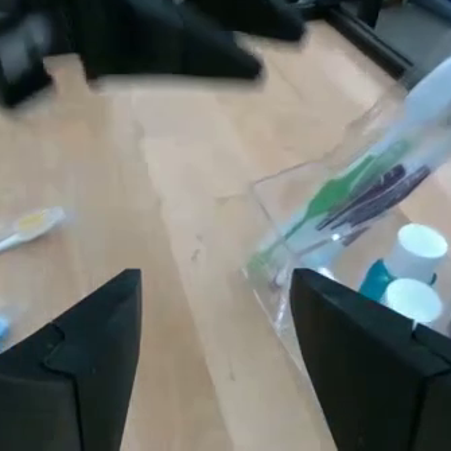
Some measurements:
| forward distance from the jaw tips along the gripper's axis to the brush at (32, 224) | 0.215 metres |
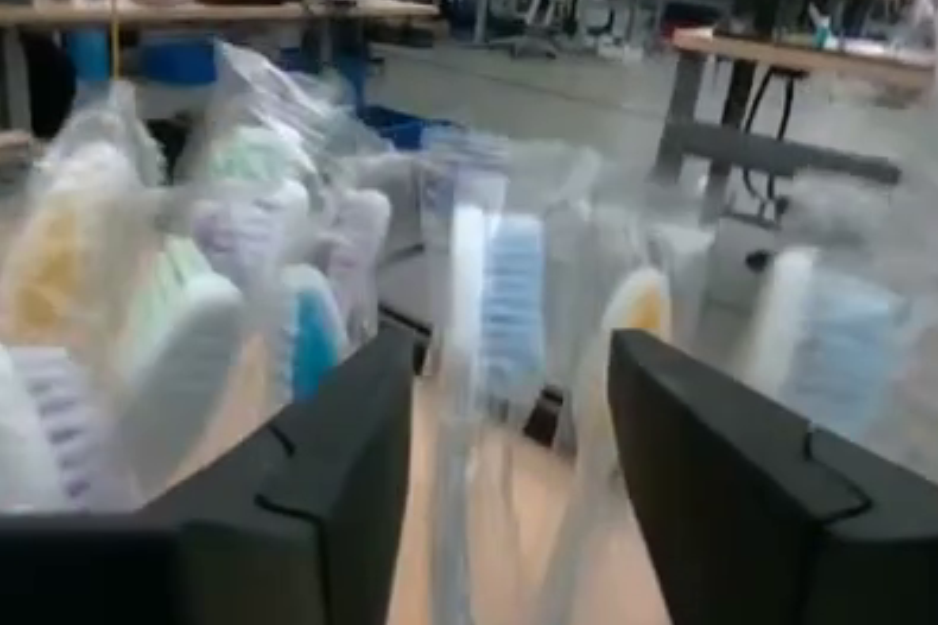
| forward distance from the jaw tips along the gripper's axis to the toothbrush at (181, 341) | 0.007 metres |
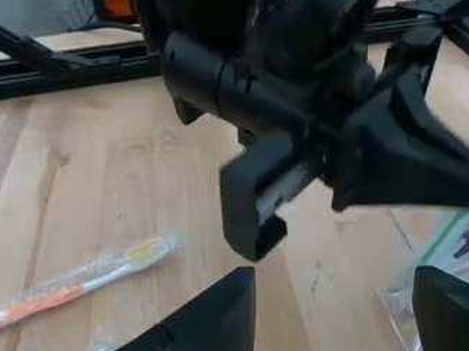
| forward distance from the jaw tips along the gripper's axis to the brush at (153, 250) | 0.213 metres |
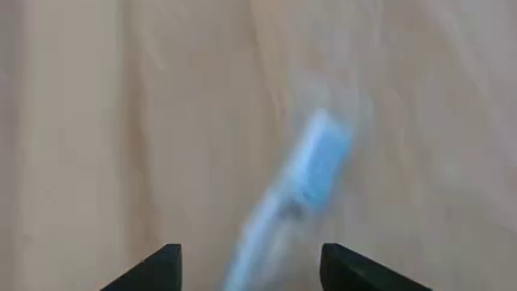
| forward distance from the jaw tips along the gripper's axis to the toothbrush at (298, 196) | 0.028 metres |
